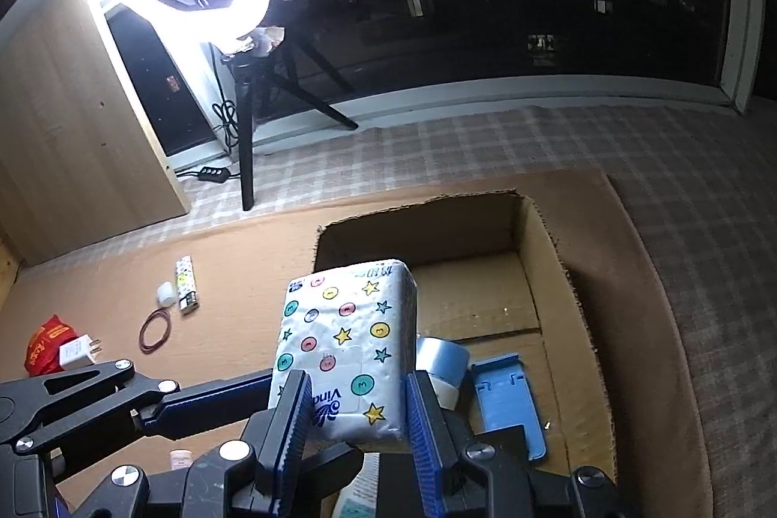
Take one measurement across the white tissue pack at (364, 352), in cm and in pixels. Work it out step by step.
Physical size ~ 5.4 cm
Edges: (277, 345), (415, 357)
Size in pixels = sqrt((415 - 277)**2 + (357 - 345)**2) = 139 px
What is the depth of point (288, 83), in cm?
41.3
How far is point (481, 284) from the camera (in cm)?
28.6
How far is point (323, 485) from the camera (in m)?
0.103
